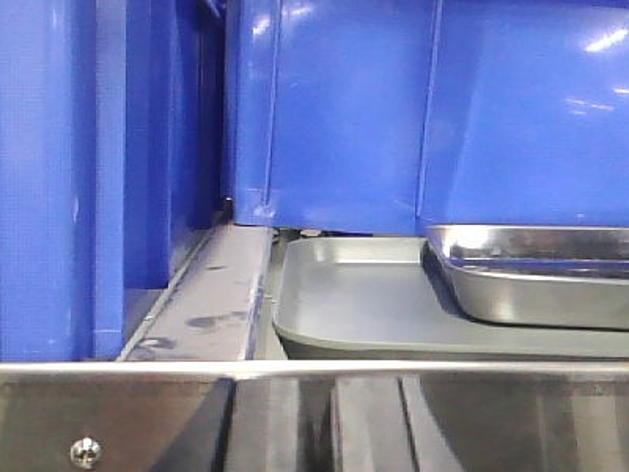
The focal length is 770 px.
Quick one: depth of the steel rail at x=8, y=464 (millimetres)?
233 mm
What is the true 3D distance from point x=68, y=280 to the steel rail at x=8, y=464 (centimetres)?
5.6 cm
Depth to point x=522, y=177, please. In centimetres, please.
52.1 cm
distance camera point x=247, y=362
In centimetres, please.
25.3 cm
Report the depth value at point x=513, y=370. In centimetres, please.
24.5 cm
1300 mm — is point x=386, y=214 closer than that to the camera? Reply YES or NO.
YES
